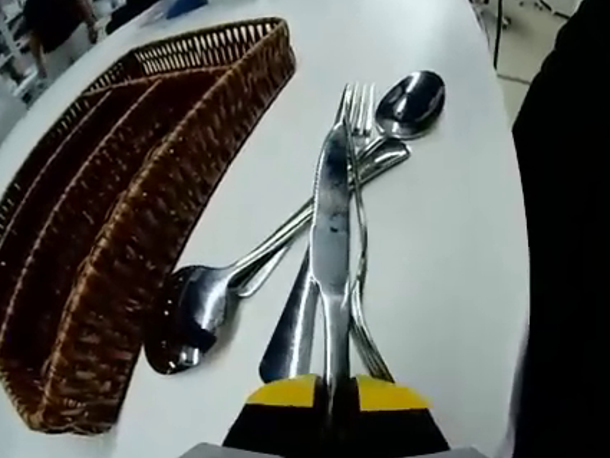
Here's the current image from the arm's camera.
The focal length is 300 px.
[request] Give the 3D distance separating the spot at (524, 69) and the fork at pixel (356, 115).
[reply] about 2062 millimetres
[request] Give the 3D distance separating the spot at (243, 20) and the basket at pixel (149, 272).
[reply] about 246 millimetres
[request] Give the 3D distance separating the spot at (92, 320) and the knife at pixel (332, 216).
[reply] about 132 millimetres
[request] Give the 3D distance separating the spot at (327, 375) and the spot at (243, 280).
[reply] about 65 millimetres
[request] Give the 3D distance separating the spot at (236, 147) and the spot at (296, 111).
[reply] about 57 millimetres
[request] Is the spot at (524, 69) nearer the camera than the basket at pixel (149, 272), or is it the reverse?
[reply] the basket at pixel (149, 272)
